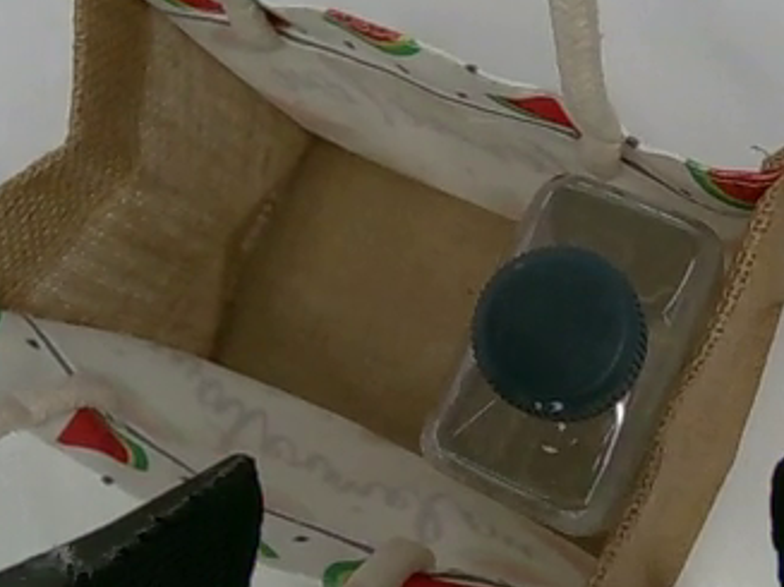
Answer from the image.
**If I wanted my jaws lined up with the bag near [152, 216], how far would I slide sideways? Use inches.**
4.6 in to the left to line up with the bag near [152, 216].

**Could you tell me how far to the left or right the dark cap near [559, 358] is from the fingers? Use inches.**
Roughly 0.4 in to the right.

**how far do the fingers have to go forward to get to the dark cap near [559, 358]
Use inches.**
1.5 in ahead.

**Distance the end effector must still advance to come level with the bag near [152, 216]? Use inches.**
It's 5.6 in.

